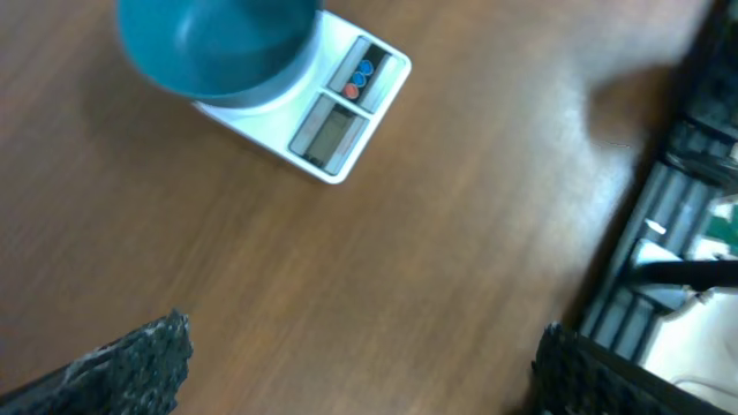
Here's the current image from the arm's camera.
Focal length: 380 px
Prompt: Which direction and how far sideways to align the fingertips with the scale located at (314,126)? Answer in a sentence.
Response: The TCP must translate sideways to align with the scale located at (314,126), by 5.4 cm to the left.

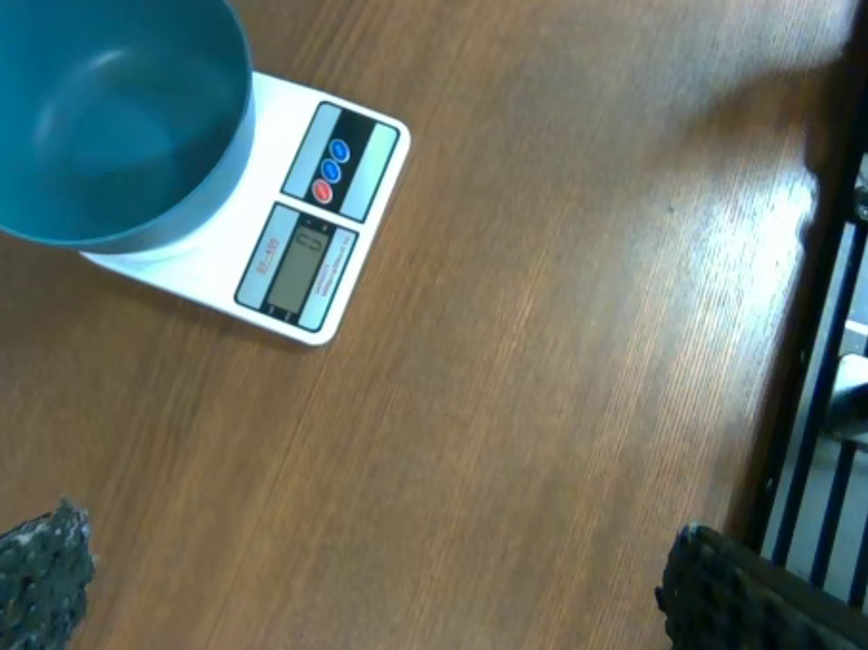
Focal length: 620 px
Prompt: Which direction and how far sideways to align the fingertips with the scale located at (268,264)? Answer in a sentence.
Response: The TCP must translate sideways to align with the scale located at (268,264), by 7.2 cm to the left.

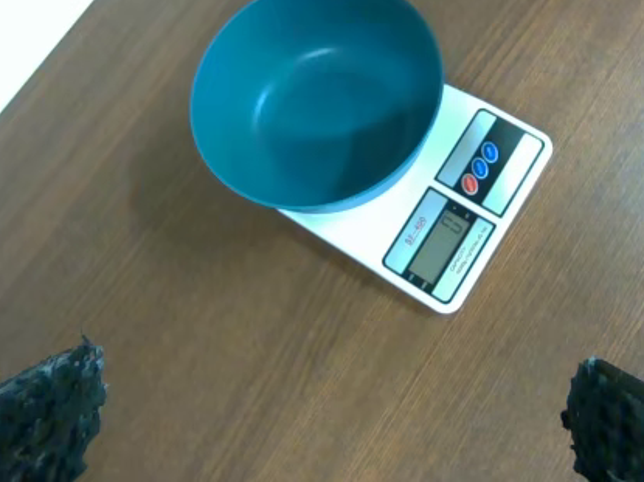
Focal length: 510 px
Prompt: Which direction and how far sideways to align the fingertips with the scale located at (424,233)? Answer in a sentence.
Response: The TCP must translate sideways to align with the scale located at (424,233), by 5.8 cm to the right.

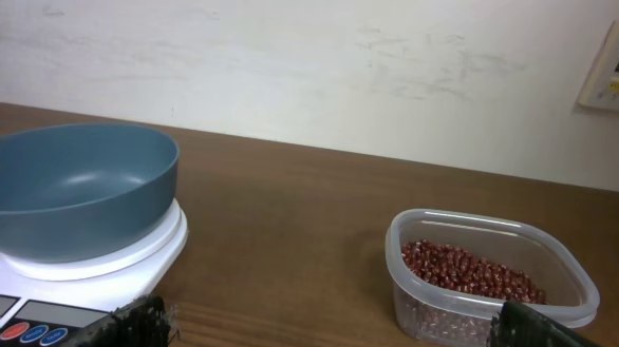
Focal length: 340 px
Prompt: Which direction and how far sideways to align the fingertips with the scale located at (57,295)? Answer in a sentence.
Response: The TCP must translate sideways to align with the scale located at (57,295), by 21.7 cm to the left.

